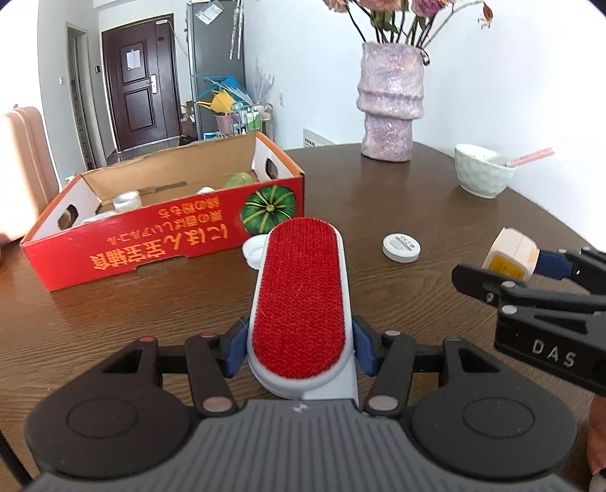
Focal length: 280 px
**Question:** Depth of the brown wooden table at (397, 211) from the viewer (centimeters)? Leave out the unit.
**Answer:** 35.7

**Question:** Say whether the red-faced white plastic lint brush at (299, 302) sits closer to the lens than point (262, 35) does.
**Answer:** yes

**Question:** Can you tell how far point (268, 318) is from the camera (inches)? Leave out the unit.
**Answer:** 5.4

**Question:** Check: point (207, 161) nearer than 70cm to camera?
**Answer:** yes

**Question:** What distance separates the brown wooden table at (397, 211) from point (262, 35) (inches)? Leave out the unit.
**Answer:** 83.9

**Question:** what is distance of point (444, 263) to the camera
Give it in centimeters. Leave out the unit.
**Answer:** 27.0

